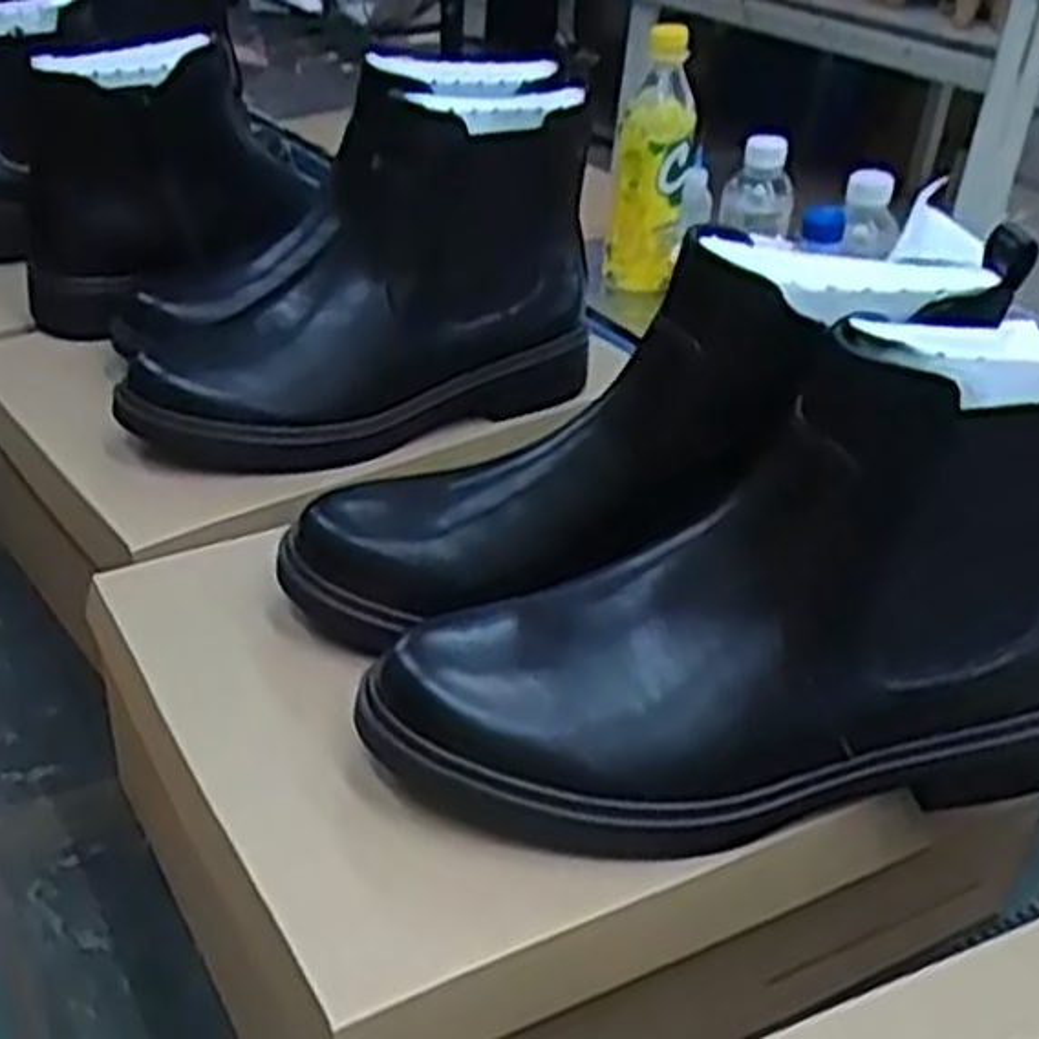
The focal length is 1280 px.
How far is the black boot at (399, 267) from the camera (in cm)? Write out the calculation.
Edge pixels: (119, 381), (586, 381)
Physical size: about 24.8 cm
Size in the image = 586 - 119 = 467 px
Depth = focal length * physical size / size in the image = 1280 * 24.8 / 467 = 68.0 cm
